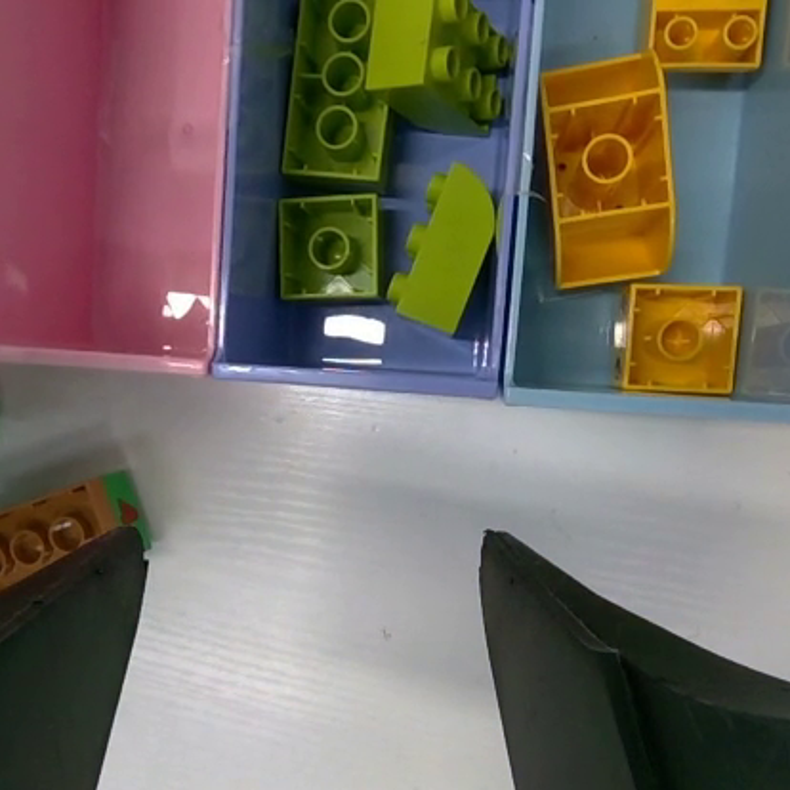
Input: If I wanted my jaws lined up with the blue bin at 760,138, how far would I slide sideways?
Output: 12.9 centimetres right
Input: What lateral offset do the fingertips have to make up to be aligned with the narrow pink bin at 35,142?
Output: 8.9 centimetres left
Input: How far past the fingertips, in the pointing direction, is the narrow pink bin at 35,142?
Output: 14.0 centimetres
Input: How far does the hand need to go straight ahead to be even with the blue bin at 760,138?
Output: 13.0 centimetres
